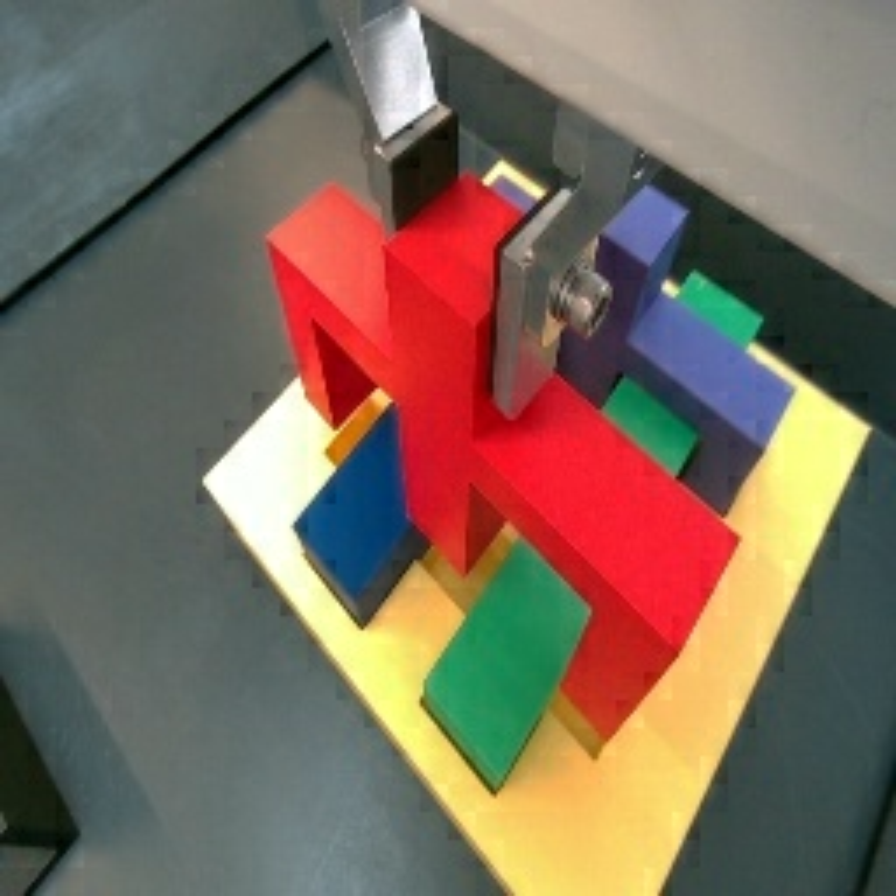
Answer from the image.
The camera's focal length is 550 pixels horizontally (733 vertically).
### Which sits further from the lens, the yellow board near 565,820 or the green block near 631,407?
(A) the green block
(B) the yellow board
A

